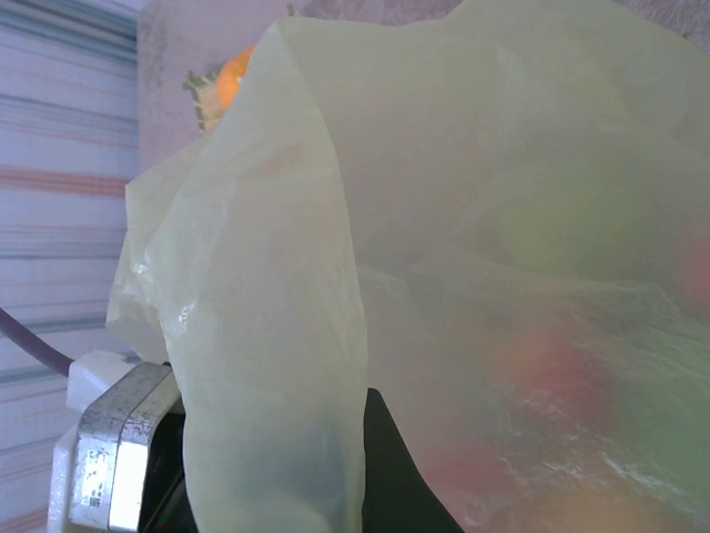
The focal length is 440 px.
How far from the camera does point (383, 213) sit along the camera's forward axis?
0.296 meters

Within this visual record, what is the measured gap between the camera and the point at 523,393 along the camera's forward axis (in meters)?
0.250

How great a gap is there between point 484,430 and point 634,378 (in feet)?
0.298

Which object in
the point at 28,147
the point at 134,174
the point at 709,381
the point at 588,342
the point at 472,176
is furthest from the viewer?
the point at 134,174

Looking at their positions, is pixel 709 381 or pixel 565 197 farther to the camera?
pixel 565 197

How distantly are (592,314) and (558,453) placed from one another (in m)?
0.078

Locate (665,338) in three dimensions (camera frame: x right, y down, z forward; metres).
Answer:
(0.149, 0.035, 0.206)

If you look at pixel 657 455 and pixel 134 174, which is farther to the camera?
pixel 134 174

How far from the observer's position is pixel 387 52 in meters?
0.297

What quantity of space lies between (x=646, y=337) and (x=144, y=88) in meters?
0.732

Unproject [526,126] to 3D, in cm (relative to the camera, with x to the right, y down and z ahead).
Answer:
(9.8, -7.7, 24.5)

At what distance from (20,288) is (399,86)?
654mm

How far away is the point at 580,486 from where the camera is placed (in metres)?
0.224

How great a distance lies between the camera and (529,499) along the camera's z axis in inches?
9.65

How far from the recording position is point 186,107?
1.880 ft

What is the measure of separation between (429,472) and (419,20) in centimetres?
30.9

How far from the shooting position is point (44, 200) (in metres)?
0.660

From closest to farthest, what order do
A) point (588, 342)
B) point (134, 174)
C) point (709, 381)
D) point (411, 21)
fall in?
1. point (709, 381)
2. point (588, 342)
3. point (411, 21)
4. point (134, 174)

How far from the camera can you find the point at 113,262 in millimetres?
728

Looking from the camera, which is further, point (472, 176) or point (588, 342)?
point (472, 176)

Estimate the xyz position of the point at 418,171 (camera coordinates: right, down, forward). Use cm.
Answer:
(4.3, -6.0, 28.6)

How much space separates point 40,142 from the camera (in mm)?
654

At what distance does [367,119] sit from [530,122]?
0.346 feet
